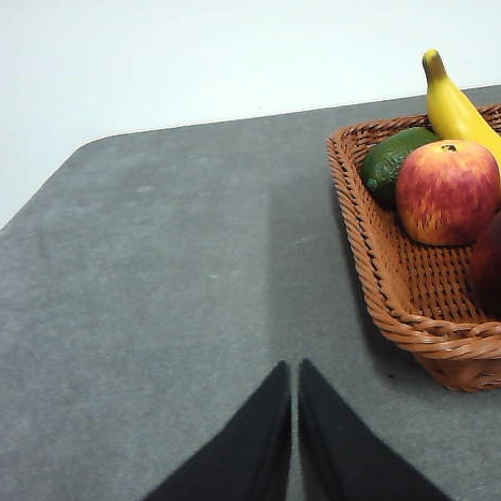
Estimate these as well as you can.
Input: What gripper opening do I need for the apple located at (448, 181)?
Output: Around 6.6 centimeters.
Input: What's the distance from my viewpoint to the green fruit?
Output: Around 38.0 centimeters.
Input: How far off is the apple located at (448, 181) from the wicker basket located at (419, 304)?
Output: Around 8.2 centimeters.
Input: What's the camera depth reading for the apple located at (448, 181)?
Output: Around 31.4 centimeters.
